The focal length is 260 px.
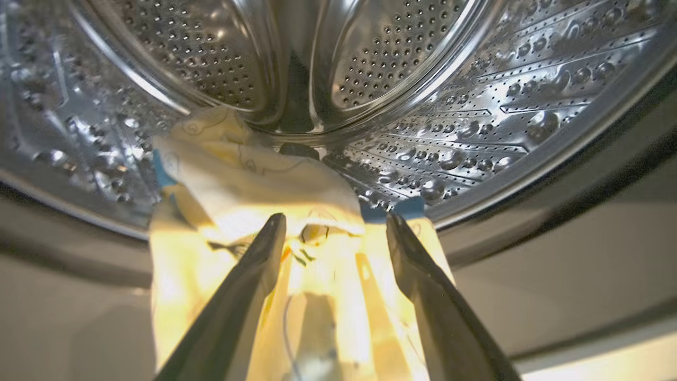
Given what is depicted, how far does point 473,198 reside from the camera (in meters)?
0.153

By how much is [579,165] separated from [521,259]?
50 mm

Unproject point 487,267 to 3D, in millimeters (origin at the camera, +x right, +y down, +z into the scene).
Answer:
(74, 42, 128)

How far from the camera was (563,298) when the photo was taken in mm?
102

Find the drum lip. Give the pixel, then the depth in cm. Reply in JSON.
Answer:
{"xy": [555, 159], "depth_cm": 12.3}

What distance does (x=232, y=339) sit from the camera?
0.060 m

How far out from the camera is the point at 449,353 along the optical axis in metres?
0.059

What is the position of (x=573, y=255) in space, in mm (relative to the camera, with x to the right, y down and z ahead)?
(98, 30, 104)

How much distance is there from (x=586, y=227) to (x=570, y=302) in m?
0.031

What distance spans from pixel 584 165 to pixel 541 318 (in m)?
0.069

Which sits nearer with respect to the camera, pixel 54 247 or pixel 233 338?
pixel 233 338

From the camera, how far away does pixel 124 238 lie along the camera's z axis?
0.465ft

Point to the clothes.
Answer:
(248, 179)

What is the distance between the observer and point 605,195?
10.1cm

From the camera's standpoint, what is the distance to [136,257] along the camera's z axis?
5.54 inches

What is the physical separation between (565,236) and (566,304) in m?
0.028

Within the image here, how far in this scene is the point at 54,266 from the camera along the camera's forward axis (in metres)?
0.111
